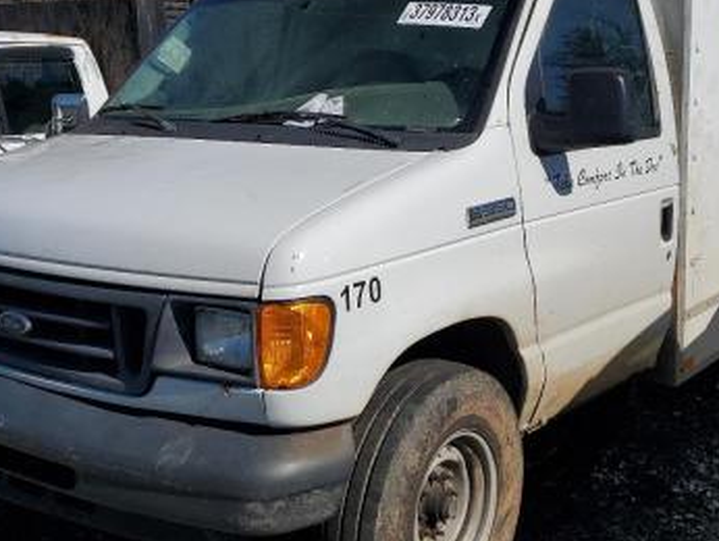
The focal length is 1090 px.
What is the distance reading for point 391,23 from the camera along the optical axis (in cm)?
392

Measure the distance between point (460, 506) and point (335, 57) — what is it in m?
1.65

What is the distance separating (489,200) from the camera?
3474 millimetres

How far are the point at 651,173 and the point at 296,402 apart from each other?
1968mm

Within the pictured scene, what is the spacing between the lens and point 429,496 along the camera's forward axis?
3.56 metres

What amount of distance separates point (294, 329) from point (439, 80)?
1208mm

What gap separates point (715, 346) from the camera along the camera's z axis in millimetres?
4915

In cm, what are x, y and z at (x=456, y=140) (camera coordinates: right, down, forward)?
(31, -42, 347)

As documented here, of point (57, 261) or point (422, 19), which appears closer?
point (57, 261)

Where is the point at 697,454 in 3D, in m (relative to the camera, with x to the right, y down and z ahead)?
(1.60, 0.87, 5.15)

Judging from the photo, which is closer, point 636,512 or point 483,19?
point 483,19

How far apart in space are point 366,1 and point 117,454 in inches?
76.2

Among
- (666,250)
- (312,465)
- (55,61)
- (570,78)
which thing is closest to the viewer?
(312,465)

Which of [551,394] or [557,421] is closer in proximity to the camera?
[551,394]

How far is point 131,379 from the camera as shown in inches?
125

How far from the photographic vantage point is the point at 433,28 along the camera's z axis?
3826mm

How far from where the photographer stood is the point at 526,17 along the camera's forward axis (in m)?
3.72

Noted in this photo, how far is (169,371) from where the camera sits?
3094mm

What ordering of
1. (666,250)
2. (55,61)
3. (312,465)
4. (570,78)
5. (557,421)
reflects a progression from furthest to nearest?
(55,61) > (557,421) > (666,250) > (570,78) > (312,465)

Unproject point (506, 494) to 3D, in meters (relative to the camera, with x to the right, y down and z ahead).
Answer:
(0.50, 0.77, 3.76)

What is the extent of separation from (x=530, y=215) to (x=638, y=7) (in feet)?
3.84

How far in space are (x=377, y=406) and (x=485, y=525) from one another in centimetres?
77

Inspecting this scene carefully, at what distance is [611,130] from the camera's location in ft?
11.7
